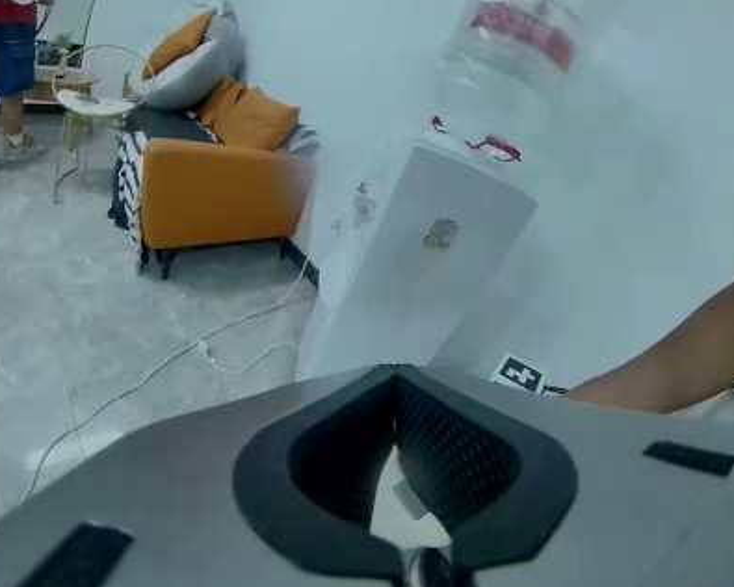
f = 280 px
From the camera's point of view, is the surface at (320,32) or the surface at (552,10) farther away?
the surface at (320,32)
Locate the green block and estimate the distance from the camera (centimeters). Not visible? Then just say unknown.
unknown
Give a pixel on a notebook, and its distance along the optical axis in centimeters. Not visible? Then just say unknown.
unknown
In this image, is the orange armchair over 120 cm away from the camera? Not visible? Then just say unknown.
no
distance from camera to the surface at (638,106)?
40.4 cm
